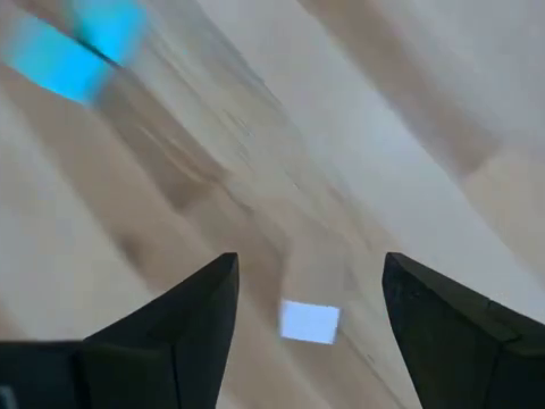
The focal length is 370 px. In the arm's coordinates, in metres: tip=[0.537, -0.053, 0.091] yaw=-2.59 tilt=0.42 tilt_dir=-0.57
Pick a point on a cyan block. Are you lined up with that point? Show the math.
Cyan block: pixel (58, 64)
Going straight down, the gripper lands at: (331, 243)
Gap right in the image ≈ -0.148 m
Gap up in the image ≈ 0.098 m
Image right, in the arm's axes = (cos(yaw), sin(yaw)) = (cos(-2.59), sin(-2.59)) = (-0.852, -0.524)
Image up, in the arm's axes = (-sin(yaw), cos(yaw)) = (0.524, -0.852)
Move = gap right · image right + gap up · image up = -0.148 · (-0.852, -0.524) + 0.098 · (0.524, -0.852) = (0.177, -0.006) m
Target = tip + move = (0.537, -0.053) + (0.177, -0.006) = (0.714, -0.059) m
Distance to move = √(0.177² + (-0.006)²) = 0.177 m
Lined up (within 0.02 m)? 0.177 ≥ 0.02, so no
